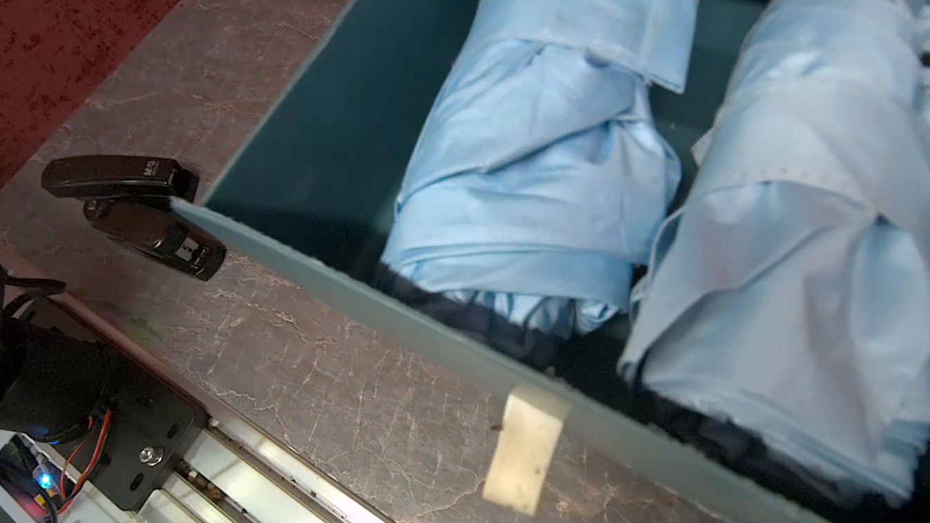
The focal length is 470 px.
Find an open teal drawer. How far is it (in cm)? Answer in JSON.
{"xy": [328, 111], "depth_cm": 13.9}
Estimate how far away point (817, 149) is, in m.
0.098
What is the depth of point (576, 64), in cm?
11.8
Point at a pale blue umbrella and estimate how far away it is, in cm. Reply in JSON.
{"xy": [537, 139], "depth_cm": 10.9}
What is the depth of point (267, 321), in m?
0.346
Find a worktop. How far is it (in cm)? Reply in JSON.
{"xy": [371, 407], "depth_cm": 30.9}
